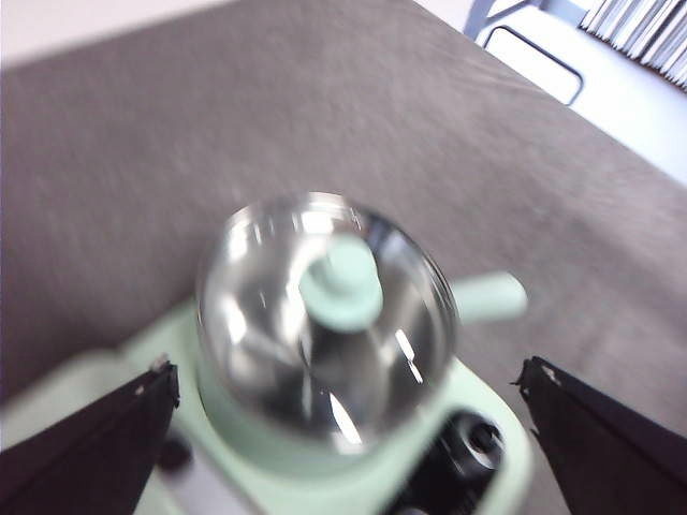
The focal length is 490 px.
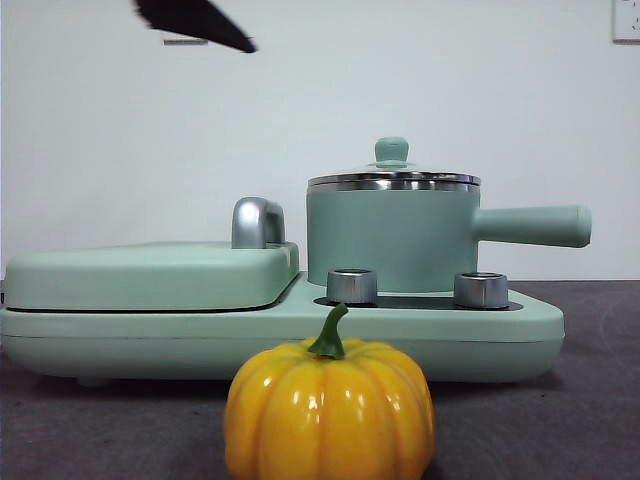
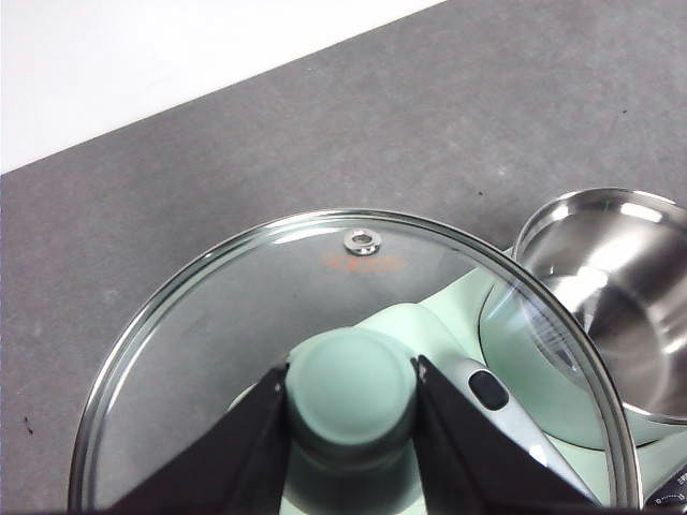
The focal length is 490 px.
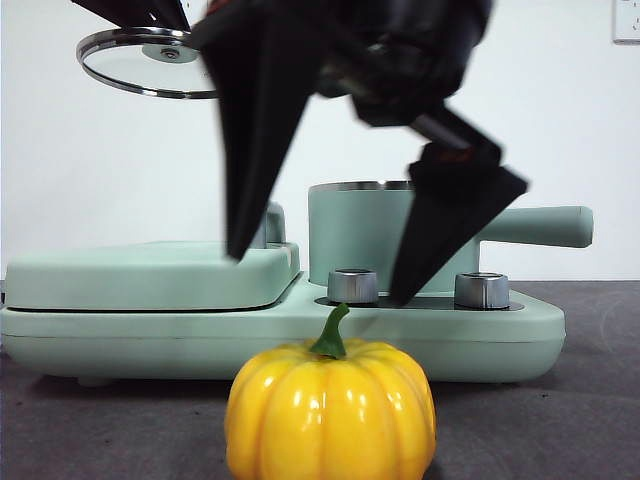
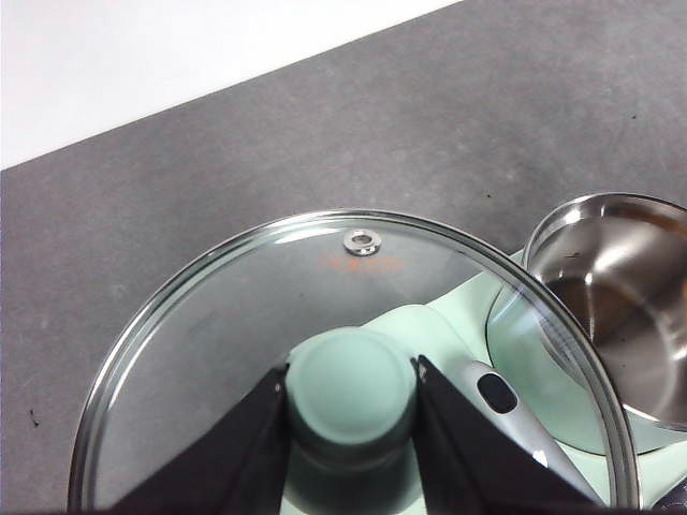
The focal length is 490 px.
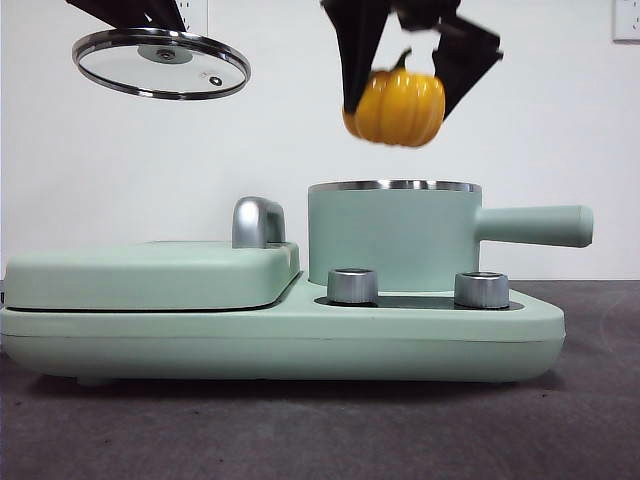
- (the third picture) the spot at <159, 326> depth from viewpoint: 15.3 cm.
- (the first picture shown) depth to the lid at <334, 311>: 26.8 cm.
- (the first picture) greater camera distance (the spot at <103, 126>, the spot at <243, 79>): The spot at <243, 79>.
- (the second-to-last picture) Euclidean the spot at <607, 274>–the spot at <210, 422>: 32.9 cm.
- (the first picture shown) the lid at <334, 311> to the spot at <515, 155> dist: 50.4 cm.
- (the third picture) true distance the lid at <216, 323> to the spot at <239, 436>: 7.7 cm.
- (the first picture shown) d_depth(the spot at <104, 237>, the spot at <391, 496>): 12.4 cm.
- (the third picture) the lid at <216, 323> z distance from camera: 15.7 cm.
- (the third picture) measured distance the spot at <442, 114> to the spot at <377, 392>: 52.0 cm.
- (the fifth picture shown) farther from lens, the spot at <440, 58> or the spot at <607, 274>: The spot at <440, 58>.
